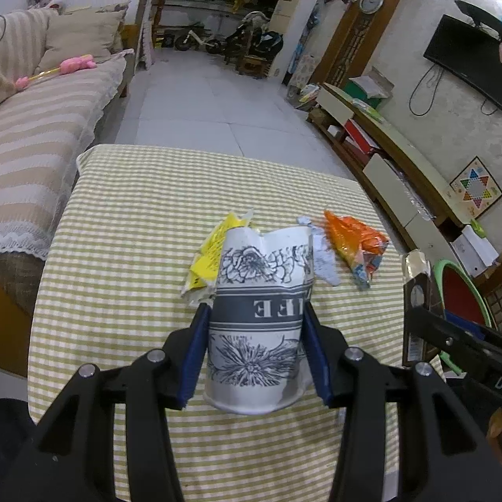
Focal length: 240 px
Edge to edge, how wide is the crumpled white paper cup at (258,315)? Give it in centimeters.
4.0

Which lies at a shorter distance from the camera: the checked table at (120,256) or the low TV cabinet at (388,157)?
checked table

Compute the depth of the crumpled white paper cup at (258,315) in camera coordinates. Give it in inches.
3.8

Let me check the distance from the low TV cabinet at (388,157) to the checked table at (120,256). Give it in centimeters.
157.9

